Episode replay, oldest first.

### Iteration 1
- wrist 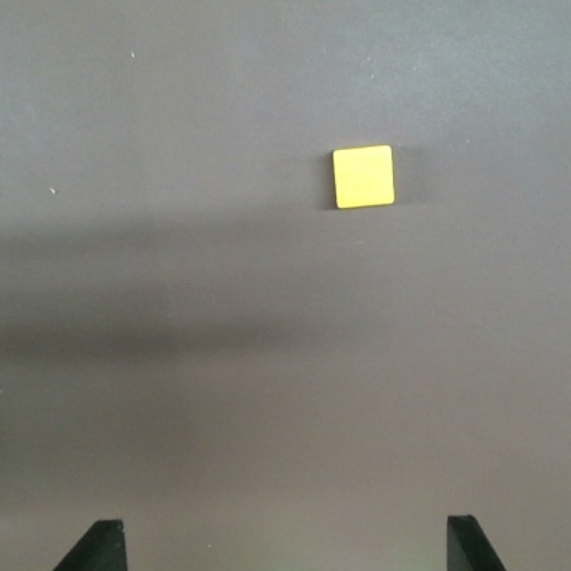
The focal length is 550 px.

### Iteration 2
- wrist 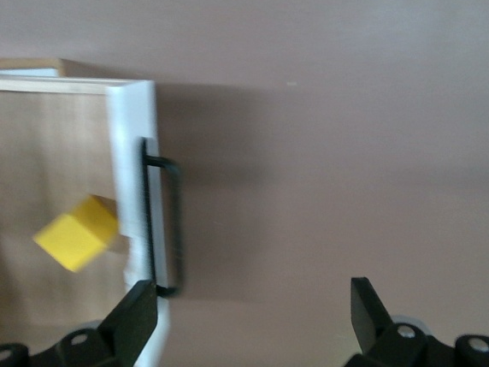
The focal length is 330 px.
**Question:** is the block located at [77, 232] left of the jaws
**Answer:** yes

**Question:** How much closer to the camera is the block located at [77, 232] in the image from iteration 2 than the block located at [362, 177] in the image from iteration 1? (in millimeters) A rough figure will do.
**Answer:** 146 millimetres

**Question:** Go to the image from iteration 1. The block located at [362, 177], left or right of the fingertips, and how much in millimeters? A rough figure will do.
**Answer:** 49 millimetres to the right

